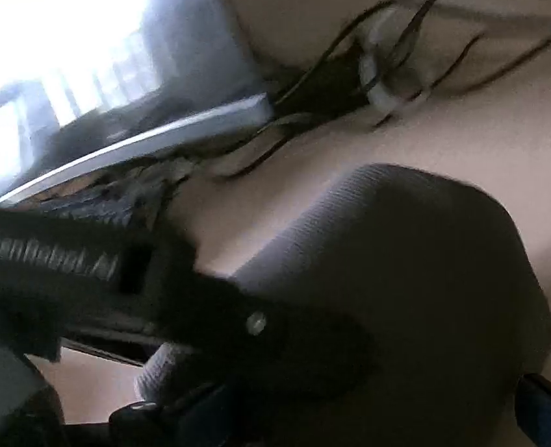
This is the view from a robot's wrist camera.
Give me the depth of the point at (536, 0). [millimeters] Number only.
335
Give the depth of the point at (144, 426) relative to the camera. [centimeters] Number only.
8.8
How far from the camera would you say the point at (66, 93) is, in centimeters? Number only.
39.6
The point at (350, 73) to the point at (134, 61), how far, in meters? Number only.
0.195
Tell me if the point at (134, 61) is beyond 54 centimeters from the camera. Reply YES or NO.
NO
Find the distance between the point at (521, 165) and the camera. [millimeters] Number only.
279
